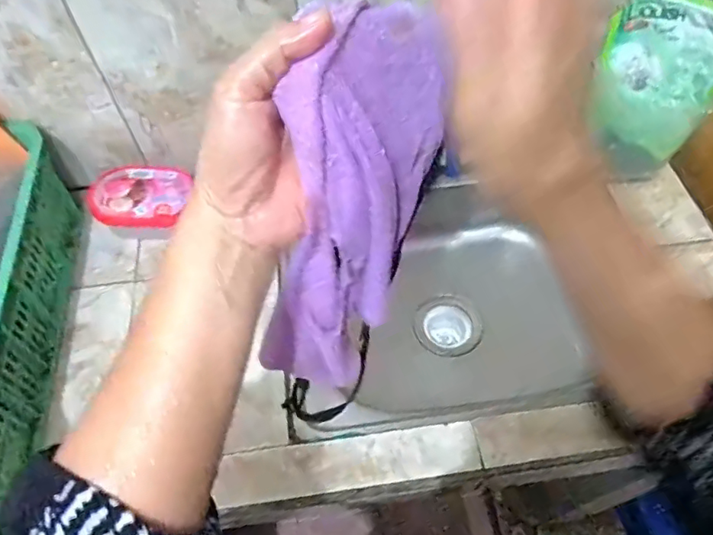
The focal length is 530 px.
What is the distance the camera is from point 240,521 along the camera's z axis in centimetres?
55.7

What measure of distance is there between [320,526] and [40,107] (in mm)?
1016

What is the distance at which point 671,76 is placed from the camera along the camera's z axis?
0.70m

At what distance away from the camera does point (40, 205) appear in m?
0.67

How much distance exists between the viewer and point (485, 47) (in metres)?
0.20

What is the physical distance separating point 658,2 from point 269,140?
0.63 meters

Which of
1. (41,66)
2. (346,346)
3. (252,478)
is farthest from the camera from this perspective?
(41,66)

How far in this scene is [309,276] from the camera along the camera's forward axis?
0.32 m

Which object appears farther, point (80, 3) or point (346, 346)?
point (80, 3)

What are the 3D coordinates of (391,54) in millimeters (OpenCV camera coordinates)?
(19, -115, 290)

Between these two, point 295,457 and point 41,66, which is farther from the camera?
point 41,66

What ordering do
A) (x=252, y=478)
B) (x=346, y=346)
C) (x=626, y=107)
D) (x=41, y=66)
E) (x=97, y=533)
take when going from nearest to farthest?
(x=97, y=533) < (x=346, y=346) < (x=252, y=478) < (x=41, y=66) < (x=626, y=107)

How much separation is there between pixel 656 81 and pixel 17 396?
2.847ft

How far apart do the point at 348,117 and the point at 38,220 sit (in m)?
0.56

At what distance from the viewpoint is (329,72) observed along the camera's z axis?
25.8cm

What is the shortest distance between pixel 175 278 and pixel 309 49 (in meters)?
0.13

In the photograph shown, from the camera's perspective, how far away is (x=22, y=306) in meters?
0.61

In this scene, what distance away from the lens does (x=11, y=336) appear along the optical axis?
57.3 centimetres

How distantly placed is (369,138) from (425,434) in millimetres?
411

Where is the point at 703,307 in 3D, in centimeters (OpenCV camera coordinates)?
(17.0, 1.9, 26.3)

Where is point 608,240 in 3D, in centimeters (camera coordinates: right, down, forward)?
(12.0, -1.3, 25.4)

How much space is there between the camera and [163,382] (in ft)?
0.85

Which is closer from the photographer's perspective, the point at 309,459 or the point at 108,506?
the point at 108,506
